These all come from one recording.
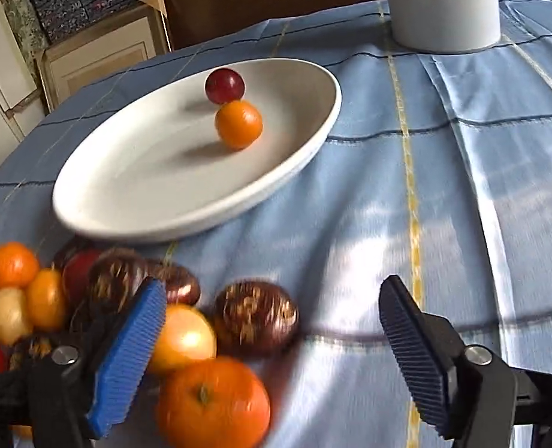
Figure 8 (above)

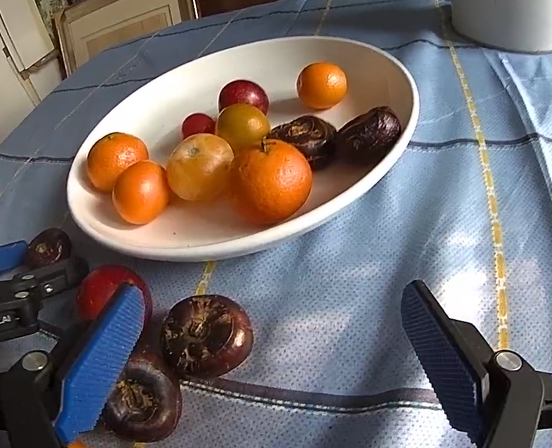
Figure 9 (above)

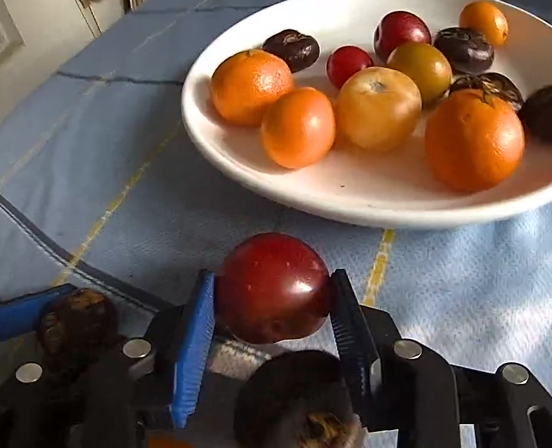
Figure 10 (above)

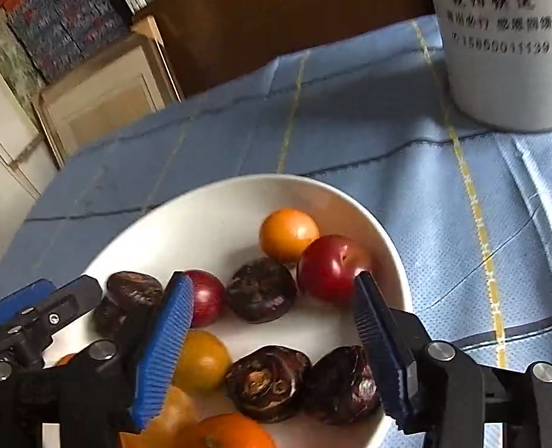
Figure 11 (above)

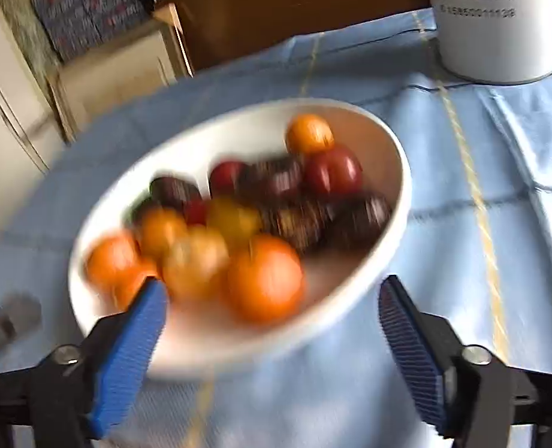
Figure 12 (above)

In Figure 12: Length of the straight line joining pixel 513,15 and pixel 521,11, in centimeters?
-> 1.0cm
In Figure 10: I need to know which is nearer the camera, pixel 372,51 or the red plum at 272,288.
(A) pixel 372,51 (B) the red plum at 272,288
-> (B)
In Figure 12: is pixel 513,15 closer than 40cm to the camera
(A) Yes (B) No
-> (A)
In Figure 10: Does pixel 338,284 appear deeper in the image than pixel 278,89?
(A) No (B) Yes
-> (A)
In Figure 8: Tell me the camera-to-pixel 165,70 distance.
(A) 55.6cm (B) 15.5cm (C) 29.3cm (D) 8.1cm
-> (A)
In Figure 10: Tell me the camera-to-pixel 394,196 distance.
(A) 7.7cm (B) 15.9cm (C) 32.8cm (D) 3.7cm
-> (B)
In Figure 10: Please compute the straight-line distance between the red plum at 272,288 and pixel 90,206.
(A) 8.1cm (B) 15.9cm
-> (B)
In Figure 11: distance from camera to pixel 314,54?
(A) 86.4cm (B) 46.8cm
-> (B)
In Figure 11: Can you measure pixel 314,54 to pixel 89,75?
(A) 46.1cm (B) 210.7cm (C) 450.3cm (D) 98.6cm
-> (D)
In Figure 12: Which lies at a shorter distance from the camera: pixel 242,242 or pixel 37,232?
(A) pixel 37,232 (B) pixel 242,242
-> (B)
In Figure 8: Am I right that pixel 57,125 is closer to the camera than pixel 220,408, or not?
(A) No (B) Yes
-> (A)
